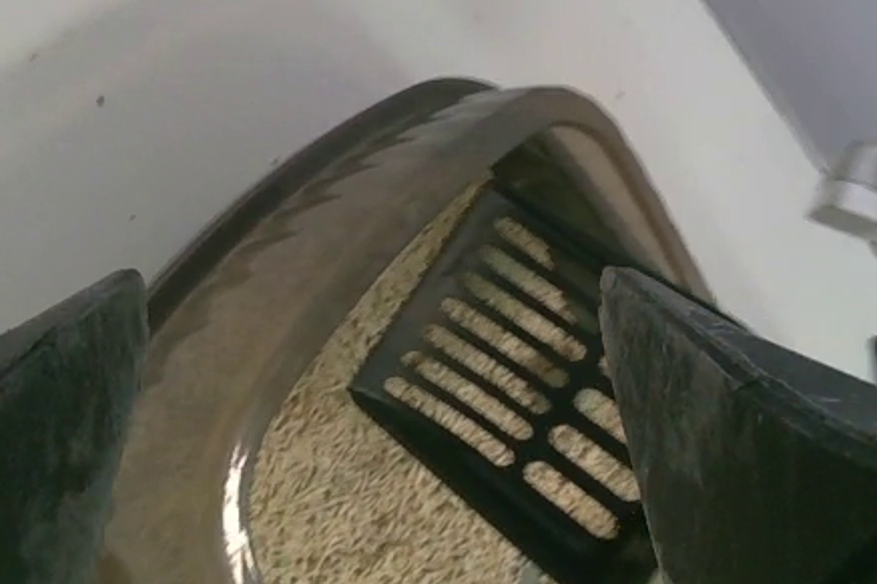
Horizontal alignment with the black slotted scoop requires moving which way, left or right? Right
